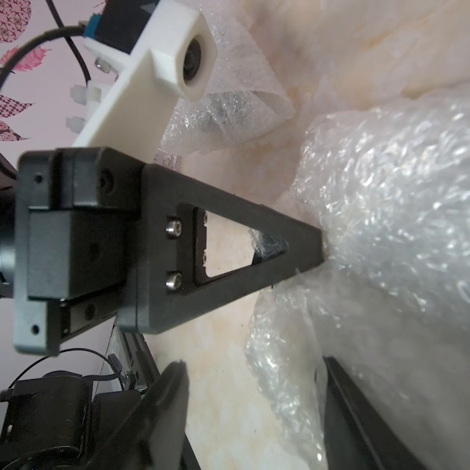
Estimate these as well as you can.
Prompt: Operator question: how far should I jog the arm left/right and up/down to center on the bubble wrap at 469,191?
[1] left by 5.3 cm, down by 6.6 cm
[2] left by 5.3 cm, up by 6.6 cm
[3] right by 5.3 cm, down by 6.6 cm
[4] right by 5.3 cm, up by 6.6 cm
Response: 4

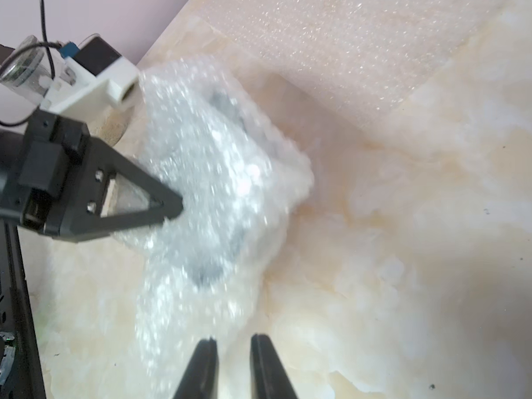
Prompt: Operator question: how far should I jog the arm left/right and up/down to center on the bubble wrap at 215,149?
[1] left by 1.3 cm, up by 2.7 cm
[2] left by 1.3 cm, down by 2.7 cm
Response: 1

